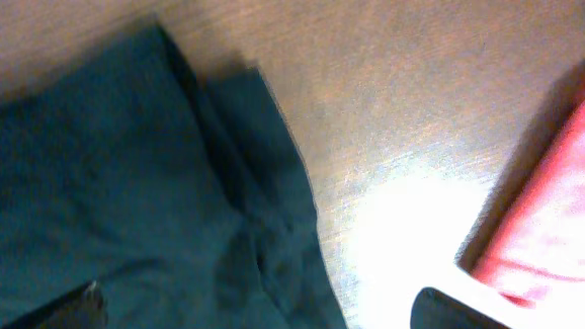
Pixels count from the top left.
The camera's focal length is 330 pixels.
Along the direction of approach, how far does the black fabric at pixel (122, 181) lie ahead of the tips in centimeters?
7.3
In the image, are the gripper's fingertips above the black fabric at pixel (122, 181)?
no
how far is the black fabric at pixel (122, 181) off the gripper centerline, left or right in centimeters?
6.6 to the left
